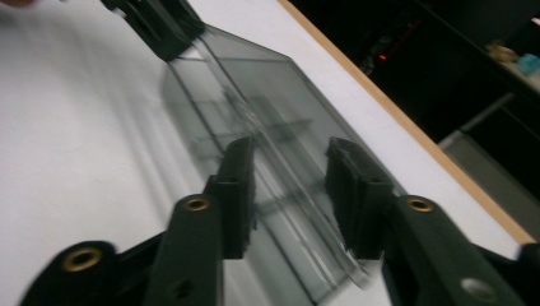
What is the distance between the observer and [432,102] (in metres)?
1.471

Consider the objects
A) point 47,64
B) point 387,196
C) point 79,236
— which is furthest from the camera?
point 47,64

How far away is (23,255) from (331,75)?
0.388m

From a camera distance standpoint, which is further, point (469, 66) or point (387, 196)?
point (469, 66)

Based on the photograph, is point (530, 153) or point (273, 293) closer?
point (273, 293)

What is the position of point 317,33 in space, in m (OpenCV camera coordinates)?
(0.099, -0.244, 0.567)

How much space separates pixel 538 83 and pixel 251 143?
123.2 cm

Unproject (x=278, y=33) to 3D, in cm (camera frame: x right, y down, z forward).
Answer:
(1.4, -18.3, 42.5)

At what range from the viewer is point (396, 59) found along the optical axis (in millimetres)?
1757

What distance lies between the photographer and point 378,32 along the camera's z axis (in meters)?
1.729

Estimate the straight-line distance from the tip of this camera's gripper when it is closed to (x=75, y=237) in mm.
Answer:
120

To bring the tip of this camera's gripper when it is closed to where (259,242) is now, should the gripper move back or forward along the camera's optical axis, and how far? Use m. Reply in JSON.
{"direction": "forward", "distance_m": 0.073}

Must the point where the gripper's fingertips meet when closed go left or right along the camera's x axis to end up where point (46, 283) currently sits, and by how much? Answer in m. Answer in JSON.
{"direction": "left", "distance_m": 0.051}

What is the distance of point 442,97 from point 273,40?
138.0cm

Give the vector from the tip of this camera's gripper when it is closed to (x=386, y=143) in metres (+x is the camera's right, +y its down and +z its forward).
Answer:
(0.140, -0.018, 0.240)

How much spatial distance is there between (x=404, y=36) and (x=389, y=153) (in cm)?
172.8

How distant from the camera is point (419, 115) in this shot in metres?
1.532

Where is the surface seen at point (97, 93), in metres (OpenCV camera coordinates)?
(-0.130, -0.044, 0.207)

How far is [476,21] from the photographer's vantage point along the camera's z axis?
4.073ft

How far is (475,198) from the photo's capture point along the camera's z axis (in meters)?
0.402

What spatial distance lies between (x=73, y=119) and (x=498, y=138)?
1671 millimetres

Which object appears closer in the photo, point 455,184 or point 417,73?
point 455,184

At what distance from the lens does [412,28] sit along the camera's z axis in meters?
1.691

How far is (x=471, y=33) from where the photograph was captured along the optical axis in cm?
126.3

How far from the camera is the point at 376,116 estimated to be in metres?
0.390

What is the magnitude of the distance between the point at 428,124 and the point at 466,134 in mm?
187

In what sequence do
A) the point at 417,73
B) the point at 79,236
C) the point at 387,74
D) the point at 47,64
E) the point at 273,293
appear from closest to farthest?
the point at 79,236 → the point at 273,293 → the point at 47,64 → the point at 417,73 → the point at 387,74
